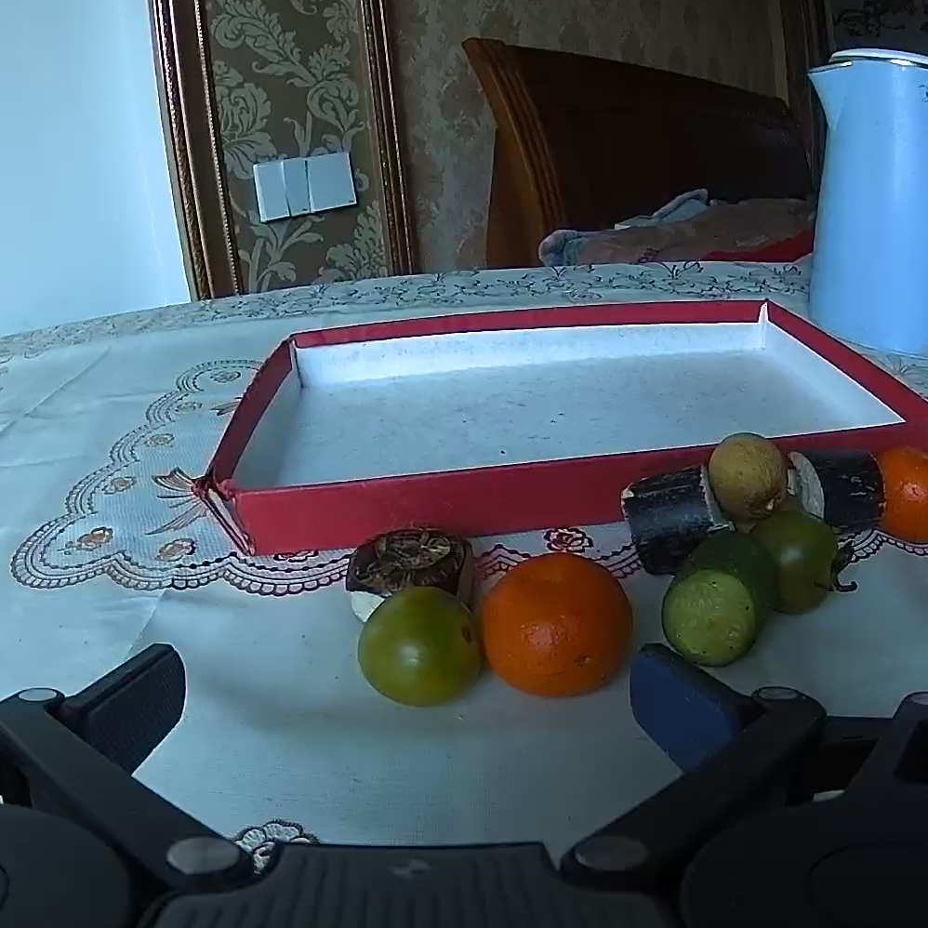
<question>Answer farther or closer: relative to the camera, which way must the orange at pixel (558, 617) move to reach the red-rimmed white tray at pixel (517, 420)?</question>
<answer>farther</answer>
<question>So if the light blue electric kettle at pixel (899, 269) were to go to where the orange at pixel (558, 617) is, what's that move in the camera's left/right, up/down and forward/back?</question>
<answer>left by 323 millimetres, then down by 195 millimetres, then back by 222 millimetres</answer>
<question>To get the light blue electric kettle over to the red-rimmed white tray at pixel (517, 420), would it have to go right or left in the image?</question>
<answer>left</answer>
<question>From the camera's point of view, does the red-rimmed white tray at pixel (517, 420) need to move closer or farther to get to the green fruit at pixel (418, 642)?</question>
<answer>closer</answer>
<question>To put the light blue electric kettle at the red-rimmed white tray at pixel (517, 420), which way in the frame must it move? Answer with up or down.</question>
<answer>down</answer>
<question>right or left: where does the green fruit at pixel (418, 642) have to go to get to the light blue electric kettle?</question>
<answer>right</answer>
<question>Does the green fruit at pixel (418, 642) measure less than 70 millimetres in width? Reply YES or NO.</question>
<answer>YES</answer>
